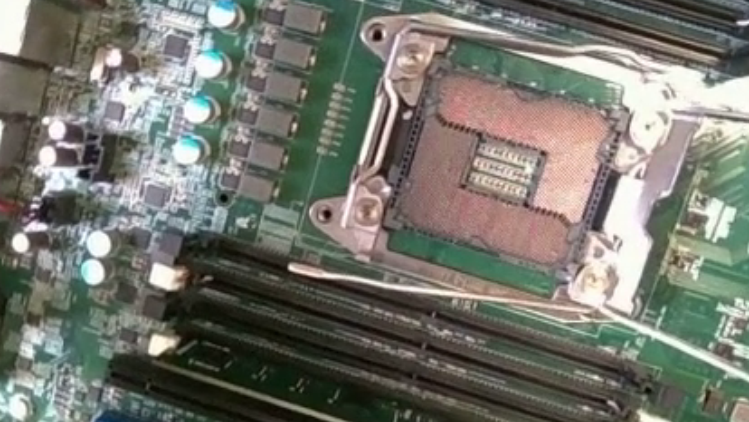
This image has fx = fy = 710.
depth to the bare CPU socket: 211 millimetres
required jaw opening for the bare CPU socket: 58 millimetres
